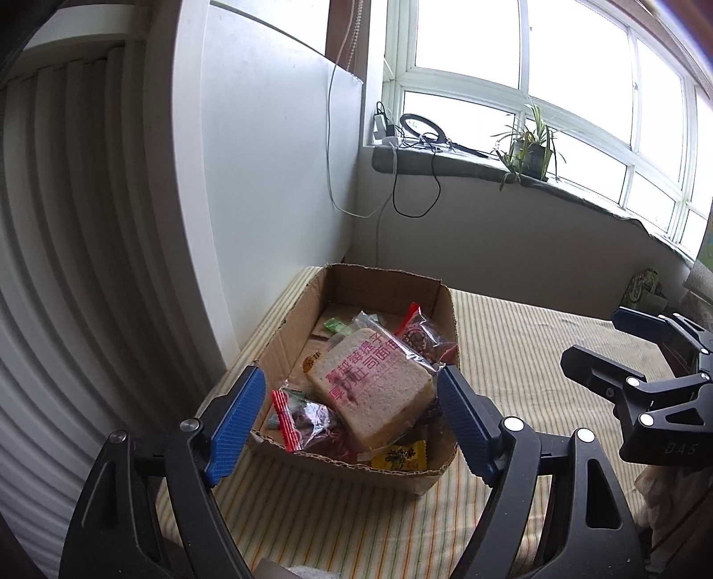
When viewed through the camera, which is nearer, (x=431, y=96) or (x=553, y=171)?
(x=553, y=171)

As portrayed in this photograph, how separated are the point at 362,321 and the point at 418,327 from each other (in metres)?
0.07

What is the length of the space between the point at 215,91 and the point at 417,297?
0.35 meters

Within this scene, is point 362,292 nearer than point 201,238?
No

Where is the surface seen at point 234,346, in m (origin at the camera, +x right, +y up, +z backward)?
(-0.140, -0.061, -0.305)

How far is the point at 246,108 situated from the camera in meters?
0.23

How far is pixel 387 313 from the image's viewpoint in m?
0.39

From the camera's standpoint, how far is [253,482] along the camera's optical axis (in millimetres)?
184

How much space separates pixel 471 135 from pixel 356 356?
1501 mm

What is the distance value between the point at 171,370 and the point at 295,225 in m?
0.31

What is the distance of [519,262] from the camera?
29.85 inches

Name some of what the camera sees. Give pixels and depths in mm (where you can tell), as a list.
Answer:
- wrapped bread slice [372,385]: 220 mm
- red-edged clear packet [297,417]
- open cardboard box [308,307]: 329 mm
- red snack bag [419,334]: 281 mm
- yellow packet [401,457]: 199 mm

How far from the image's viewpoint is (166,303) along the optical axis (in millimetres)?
253

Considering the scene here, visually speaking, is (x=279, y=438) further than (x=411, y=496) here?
Yes

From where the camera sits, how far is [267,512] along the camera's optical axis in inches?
6.40

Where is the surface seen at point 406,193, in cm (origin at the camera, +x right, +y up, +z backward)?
(16.2, 29.9, -75.3)

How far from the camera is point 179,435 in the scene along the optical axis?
62 mm

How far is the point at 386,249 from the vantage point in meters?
0.86
